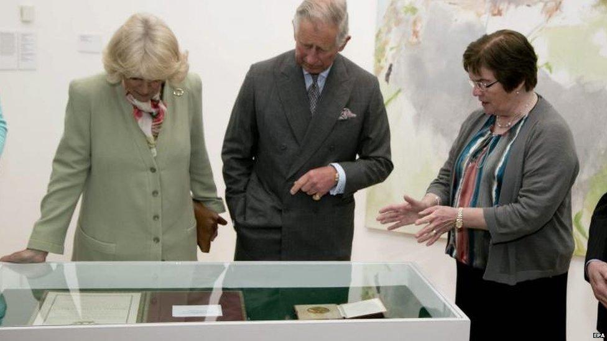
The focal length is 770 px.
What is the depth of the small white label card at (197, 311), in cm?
206.8
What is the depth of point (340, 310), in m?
2.152
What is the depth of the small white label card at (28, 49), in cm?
491.8
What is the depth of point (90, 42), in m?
4.938
